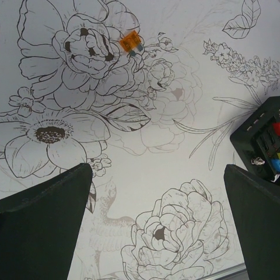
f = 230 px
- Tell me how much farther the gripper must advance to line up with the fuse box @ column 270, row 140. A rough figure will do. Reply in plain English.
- In the gripper's forward direction, the gap from the tips to the fuse box @ column 270, row 140 measures 9 centimetres.
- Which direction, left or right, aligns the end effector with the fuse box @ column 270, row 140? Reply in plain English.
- From the hand's current position, the fuse box @ column 270, row 140 is to the right.
